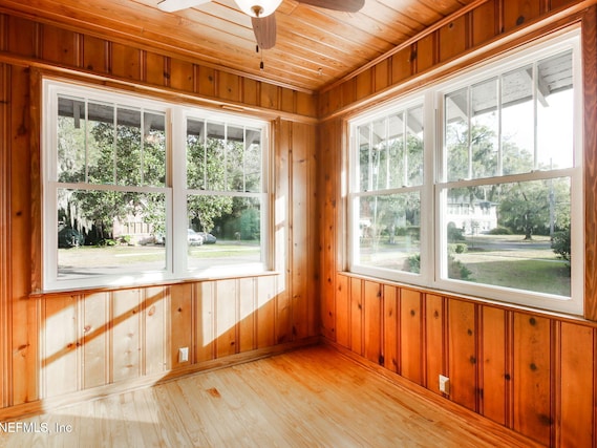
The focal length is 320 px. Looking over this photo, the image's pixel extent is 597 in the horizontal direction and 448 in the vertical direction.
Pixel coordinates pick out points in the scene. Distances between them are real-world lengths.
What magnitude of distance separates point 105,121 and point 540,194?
10.0 ft

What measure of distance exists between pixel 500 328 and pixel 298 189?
2.12 m

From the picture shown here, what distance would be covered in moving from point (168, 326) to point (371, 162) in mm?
2320

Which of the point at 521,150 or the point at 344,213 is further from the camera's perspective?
the point at 344,213

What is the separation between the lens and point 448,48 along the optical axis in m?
2.30

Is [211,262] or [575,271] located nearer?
[575,271]

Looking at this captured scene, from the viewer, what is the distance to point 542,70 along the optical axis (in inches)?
76.7

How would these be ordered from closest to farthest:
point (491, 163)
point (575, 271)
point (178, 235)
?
1. point (575, 271)
2. point (491, 163)
3. point (178, 235)

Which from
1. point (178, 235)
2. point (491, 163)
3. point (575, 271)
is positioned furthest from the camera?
point (178, 235)

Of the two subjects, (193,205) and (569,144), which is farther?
(193,205)

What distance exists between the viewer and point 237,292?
302 centimetres

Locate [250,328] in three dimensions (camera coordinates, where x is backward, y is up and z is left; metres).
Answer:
(-3.09, -1.00, 0.47)

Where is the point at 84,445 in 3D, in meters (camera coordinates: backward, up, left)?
(-1.89, -1.31, 1.27)

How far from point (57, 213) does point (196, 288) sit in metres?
1.18

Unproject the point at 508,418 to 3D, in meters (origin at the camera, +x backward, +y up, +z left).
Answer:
(-1.97, -1.16, -1.26)

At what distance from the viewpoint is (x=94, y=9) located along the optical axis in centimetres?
214

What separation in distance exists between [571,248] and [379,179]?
151cm

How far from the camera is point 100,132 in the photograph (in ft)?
8.17

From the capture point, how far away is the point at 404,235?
2731 millimetres

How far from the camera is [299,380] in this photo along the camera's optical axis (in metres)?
2.71

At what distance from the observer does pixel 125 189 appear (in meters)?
2.55

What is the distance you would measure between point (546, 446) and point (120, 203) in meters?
3.21

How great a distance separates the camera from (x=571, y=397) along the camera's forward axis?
1727 mm
